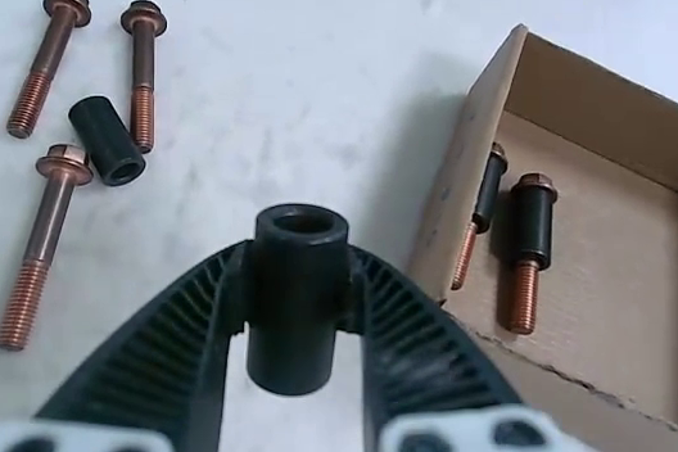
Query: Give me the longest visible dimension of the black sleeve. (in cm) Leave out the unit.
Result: 4.2
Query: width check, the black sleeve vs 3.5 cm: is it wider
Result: no
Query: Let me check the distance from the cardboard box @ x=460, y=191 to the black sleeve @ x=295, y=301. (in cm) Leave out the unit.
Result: 12.5
